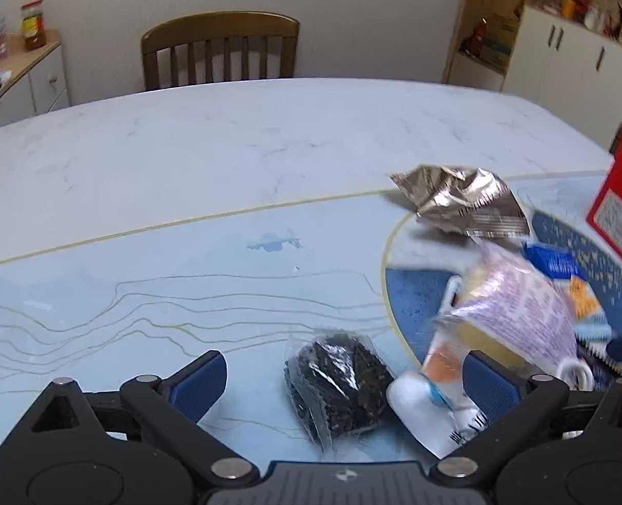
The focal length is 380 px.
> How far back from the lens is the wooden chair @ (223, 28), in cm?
90.3 centimetres
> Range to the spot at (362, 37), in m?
1.105 metres
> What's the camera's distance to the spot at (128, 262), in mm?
235 millimetres
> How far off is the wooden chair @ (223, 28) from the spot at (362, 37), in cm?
46.2 centimetres
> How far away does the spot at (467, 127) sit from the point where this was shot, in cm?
46.0 centimetres
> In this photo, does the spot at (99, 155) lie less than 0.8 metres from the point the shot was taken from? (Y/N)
Y
